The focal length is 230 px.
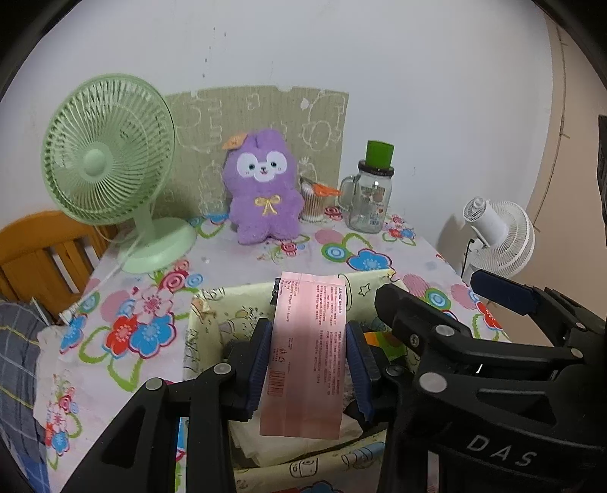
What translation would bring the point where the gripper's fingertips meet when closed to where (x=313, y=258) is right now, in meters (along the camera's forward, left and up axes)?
(0.261, -0.013, 0.046)

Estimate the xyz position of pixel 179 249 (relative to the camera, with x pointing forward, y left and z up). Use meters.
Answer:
(0.371, 0.225, 0.028)

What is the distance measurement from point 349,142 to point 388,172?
0.141 m

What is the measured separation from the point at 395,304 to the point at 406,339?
19 millimetres

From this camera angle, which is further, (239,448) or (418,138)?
(418,138)

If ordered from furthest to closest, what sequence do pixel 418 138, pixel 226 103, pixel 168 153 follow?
pixel 418 138
pixel 226 103
pixel 168 153

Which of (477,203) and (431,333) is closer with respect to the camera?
(431,333)

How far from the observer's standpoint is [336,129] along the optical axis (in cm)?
44.7

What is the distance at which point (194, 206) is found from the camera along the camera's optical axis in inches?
18.59

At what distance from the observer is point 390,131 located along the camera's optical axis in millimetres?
473

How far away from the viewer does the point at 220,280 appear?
33.7cm

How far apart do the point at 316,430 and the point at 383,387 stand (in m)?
0.049

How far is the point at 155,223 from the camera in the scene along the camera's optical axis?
0.409 m

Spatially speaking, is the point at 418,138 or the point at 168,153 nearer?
the point at 168,153

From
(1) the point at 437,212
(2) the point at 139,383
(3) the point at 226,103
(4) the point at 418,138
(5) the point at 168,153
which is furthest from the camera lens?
(1) the point at 437,212

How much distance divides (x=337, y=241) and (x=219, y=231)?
0.236 metres

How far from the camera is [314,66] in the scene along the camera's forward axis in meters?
0.344

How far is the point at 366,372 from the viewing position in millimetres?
74

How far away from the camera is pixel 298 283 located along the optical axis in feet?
0.437

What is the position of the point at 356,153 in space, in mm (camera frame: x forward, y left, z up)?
(493, -118, 263)

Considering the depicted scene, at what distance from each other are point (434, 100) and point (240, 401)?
2.292 ft

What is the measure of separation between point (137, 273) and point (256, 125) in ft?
1.182

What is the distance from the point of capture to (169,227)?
40.2 cm

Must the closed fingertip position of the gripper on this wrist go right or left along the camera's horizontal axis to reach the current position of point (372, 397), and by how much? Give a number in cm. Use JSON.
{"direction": "right", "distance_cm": 2.2}

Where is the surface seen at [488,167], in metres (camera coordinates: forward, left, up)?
(0.602, -0.666, 0.360)

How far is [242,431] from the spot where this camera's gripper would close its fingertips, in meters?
0.096

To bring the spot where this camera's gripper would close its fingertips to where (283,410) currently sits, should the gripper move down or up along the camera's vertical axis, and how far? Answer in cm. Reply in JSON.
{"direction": "down", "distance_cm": 3.5}
